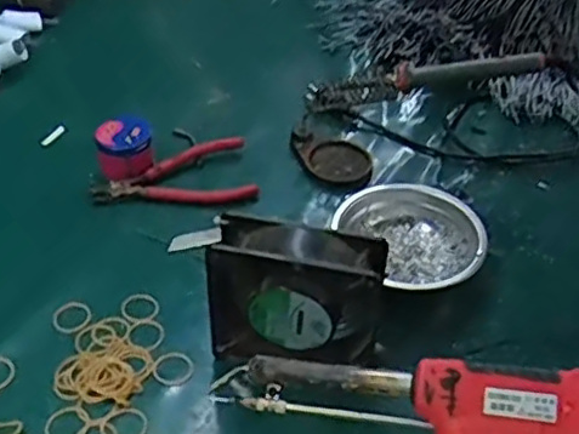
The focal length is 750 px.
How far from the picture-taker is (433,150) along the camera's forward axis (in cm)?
76.6

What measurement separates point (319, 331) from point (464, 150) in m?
0.318

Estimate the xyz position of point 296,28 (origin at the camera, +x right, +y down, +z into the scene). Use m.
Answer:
(0.009, -0.238, 0.948)

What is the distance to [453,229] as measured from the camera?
654 mm

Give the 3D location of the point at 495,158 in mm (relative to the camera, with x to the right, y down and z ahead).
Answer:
(209, -60, 759)

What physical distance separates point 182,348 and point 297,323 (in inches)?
4.19

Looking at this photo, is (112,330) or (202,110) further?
(202,110)

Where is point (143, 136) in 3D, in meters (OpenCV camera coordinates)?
(-0.139, -0.077, 0.722)

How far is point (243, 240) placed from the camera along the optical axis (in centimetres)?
52.6

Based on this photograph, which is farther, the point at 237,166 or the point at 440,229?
the point at 237,166

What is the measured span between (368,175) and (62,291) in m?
0.306

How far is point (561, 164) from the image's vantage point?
75.3 centimetres

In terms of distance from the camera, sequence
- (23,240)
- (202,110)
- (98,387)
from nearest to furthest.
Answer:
(98,387) → (23,240) → (202,110)

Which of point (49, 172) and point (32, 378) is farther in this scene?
point (49, 172)

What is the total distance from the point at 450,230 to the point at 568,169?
177 millimetres

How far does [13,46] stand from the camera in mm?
834

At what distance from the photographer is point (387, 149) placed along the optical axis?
771mm

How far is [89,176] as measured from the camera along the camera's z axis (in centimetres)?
73.0

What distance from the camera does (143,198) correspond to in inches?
27.83

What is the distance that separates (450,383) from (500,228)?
0.354 m

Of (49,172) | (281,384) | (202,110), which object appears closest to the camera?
(281,384)

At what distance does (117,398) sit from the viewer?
21.55 inches

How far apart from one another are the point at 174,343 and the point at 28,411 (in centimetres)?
11.5
